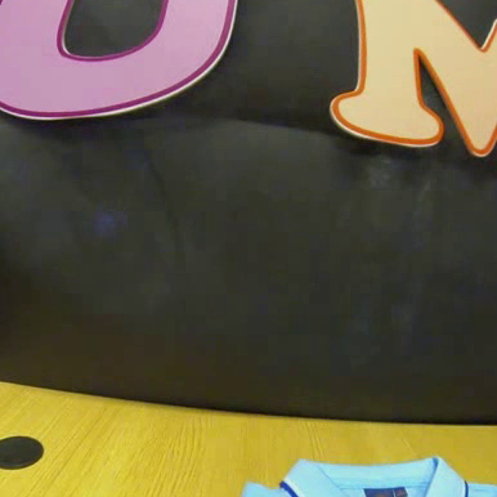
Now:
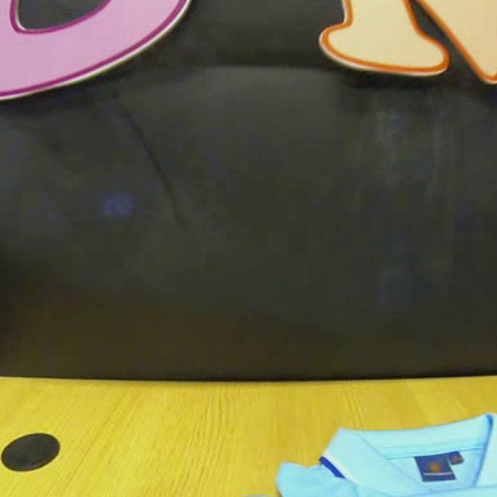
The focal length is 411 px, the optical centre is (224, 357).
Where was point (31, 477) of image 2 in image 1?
[15, 475]
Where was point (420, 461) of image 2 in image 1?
[369, 492]
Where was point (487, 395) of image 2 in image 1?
[435, 441]
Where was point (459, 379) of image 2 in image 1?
[412, 423]
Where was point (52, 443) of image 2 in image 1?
[36, 446]
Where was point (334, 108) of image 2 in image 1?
[331, 170]
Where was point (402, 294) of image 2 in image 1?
[368, 343]
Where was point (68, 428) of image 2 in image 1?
[52, 434]
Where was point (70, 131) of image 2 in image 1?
[93, 161]
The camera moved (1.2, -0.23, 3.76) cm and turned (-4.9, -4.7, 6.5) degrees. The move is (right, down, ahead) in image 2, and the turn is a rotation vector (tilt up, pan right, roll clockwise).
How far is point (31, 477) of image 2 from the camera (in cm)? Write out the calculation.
Match in image 1: (15, 475)
Lens distortion: too large to triangulate
Depth ≈ 27.8 cm
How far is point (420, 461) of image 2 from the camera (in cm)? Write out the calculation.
Match in image 1: (369, 492)
Lens distortion: too large to triangulate
Depth ≈ 27.2 cm
